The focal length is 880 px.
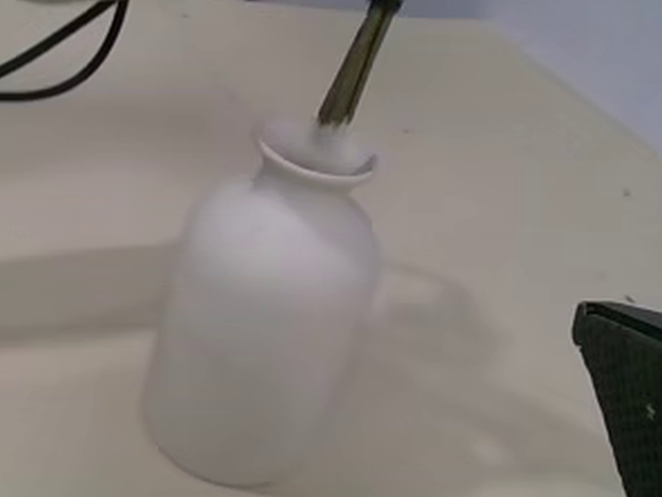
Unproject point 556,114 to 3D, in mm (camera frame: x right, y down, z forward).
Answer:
(200, -121, 827)

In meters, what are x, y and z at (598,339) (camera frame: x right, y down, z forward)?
(0.030, 0.011, 0.106)

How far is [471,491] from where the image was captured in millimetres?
387

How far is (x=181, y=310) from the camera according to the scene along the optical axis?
32.6 cm

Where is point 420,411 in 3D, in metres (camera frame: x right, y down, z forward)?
(0.041, 0.076, 0.420)

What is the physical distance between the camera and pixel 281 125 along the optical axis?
1.044ft

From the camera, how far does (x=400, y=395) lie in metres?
0.425

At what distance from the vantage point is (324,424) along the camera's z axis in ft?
1.176

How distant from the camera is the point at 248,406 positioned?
324 mm

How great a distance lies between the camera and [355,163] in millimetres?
316

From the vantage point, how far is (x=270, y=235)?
29.9 centimetres

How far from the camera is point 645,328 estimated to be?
9.6 centimetres
